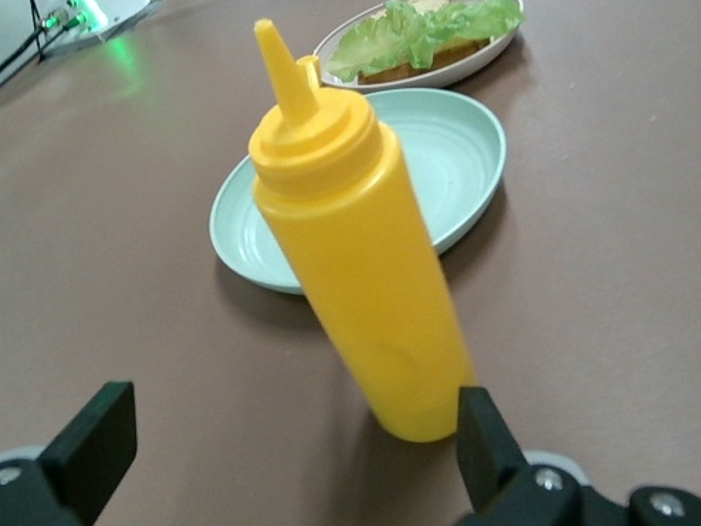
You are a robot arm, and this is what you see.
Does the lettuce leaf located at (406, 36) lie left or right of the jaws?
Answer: Right.
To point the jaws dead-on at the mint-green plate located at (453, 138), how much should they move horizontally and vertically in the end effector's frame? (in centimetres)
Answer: In the gripper frame, pointing the fingers straight at the mint-green plate located at (453, 138) calls for a shift of 9.2 cm to the right and 7.6 cm up.
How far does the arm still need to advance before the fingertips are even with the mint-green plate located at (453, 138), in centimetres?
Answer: Around 22.6 cm to go.
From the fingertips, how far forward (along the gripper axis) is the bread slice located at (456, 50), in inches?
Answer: The bread slice located at (456, 50) is 12.1 in ahead.
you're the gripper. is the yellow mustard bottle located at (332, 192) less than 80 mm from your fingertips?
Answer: yes
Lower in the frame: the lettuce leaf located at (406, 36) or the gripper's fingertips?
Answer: The gripper's fingertips are lower in the frame.
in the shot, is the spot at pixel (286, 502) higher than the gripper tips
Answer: No.
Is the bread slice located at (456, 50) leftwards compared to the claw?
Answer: no
